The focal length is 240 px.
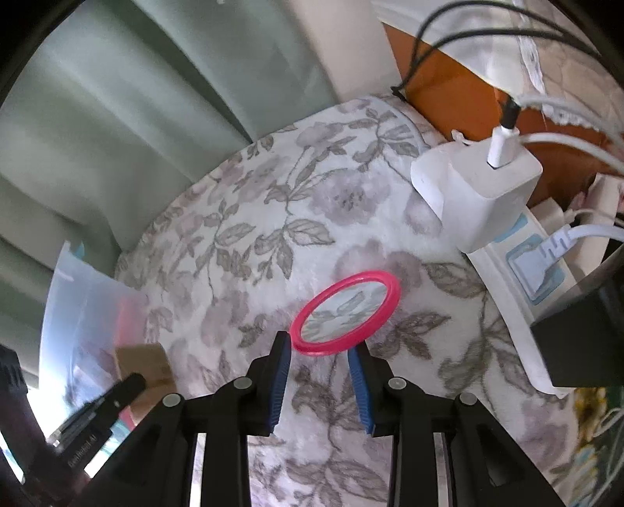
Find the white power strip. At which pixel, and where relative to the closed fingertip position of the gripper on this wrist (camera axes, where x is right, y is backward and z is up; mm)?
[519,312], offset (105, 39, 16)

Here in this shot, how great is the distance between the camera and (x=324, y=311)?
0.16 m

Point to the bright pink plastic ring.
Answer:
[347, 314]

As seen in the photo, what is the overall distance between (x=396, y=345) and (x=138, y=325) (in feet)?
1.13

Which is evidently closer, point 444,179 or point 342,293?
point 444,179

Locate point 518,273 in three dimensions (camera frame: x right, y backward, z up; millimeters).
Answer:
(107, -92, 0)

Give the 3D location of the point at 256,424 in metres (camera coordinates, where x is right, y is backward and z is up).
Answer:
(-0.019, -0.064, -0.048)

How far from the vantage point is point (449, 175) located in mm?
84

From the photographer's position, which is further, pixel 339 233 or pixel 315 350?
pixel 339 233

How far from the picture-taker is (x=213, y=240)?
0.866ft

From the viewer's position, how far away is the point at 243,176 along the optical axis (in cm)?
28.8

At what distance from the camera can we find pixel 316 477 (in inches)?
4.80

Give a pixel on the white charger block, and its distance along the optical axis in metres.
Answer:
(476, 195), 0.072 metres

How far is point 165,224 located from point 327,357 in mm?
372

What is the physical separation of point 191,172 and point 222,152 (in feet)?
0.19

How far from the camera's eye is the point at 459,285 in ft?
0.43

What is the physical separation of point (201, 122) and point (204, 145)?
0.130 feet

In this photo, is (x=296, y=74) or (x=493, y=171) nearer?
(x=493, y=171)

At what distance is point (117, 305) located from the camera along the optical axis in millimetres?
248

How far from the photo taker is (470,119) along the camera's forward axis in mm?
116
